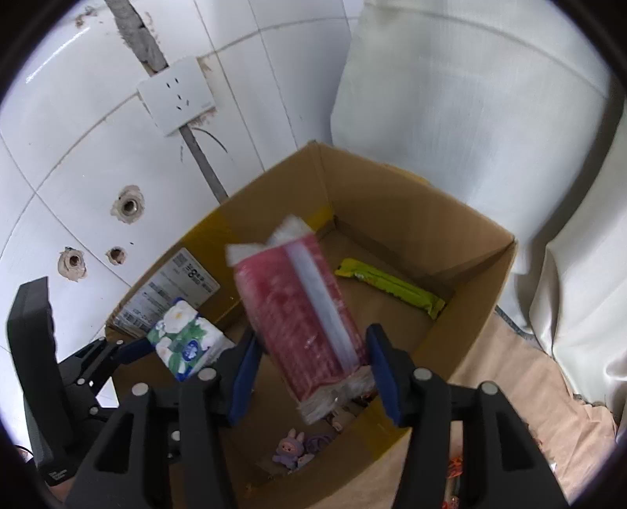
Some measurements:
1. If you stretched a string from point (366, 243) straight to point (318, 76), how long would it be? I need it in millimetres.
~297 mm
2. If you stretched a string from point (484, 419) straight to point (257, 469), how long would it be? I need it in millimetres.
~274 mm
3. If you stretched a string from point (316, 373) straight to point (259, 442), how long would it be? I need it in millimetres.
~217 mm
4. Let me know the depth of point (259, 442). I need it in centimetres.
~22.6 cm
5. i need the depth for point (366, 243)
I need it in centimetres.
~31.7 cm
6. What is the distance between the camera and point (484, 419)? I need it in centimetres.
~5.0 cm
